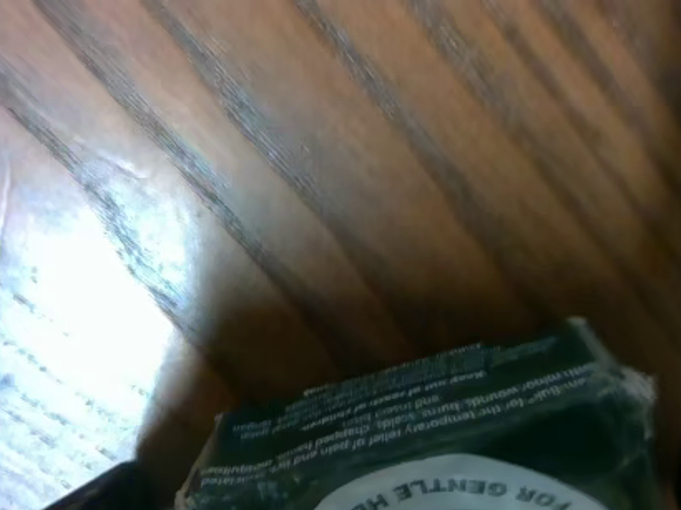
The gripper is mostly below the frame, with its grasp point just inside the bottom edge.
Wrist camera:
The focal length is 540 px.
Lining up with the dark green packet at (445, 479) — what's the left/right and up/down move for the gripper?

Right 0.007 metres, then up 0.021 metres

